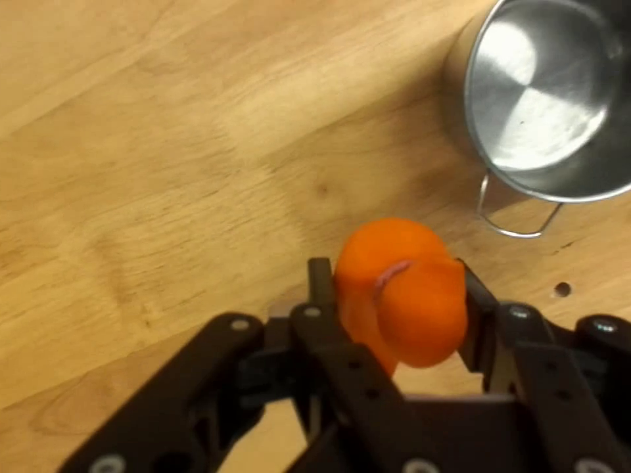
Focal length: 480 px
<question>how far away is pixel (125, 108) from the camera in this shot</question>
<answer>about 26.9 cm</answer>
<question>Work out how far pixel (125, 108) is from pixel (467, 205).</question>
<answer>about 20.1 cm</answer>
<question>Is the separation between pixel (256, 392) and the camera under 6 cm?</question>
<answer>nope</answer>
